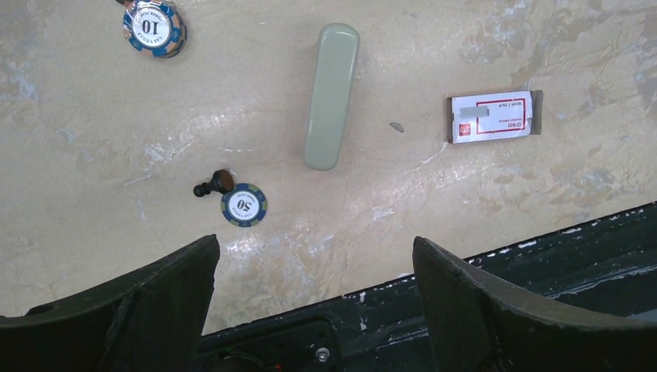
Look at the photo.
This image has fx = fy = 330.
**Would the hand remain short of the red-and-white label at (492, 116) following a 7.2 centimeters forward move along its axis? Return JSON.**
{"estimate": true}

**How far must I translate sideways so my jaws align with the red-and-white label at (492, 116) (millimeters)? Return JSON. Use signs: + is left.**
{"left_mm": -143}

